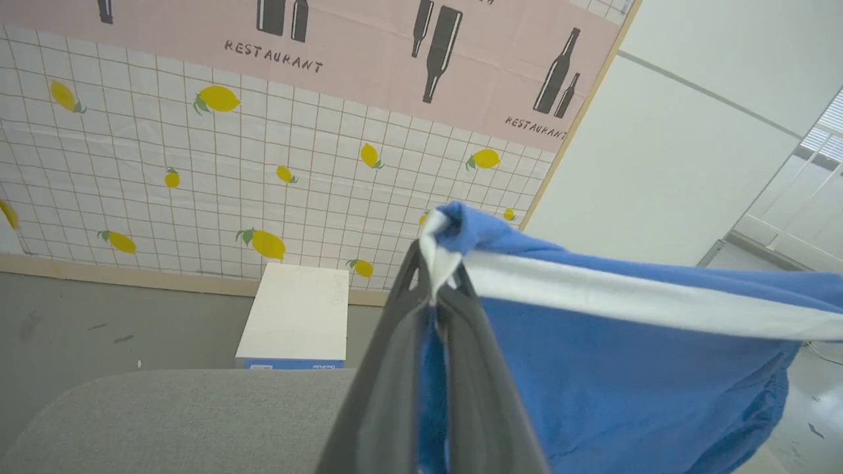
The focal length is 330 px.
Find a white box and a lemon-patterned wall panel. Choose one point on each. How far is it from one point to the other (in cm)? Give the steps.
White box: at (297, 316), depth ≈ 76.9 cm
Lemon-patterned wall panel: at (197, 184), depth ≈ 72.4 cm
Gap across the image ≈ 37.3 cm
Depth gap = 76.9 − 72.4 = 4.5 cm
Straight-line distance = √(gap across the image² + depth gap²) = √(37.3² + 4.5²) = 37.6 cm
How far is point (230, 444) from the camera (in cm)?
34.7
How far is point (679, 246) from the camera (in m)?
1.431
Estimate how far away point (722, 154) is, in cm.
117.8
